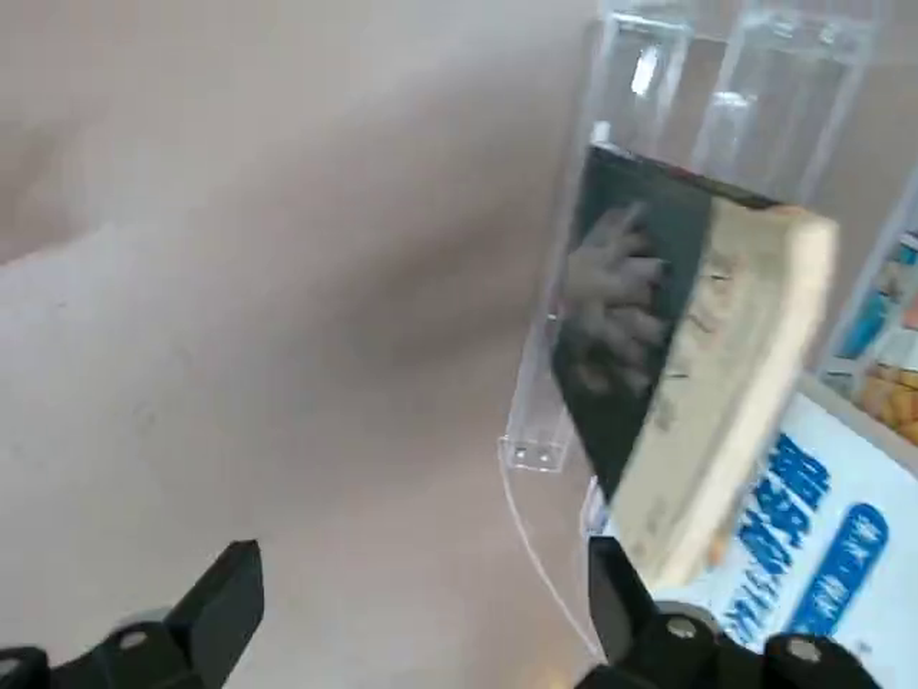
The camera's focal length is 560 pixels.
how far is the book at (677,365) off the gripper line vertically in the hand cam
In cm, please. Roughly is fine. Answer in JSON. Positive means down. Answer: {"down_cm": -4}
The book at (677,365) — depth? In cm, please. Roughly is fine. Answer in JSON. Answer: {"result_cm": 23}
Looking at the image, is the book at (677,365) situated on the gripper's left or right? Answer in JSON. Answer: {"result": "right"}
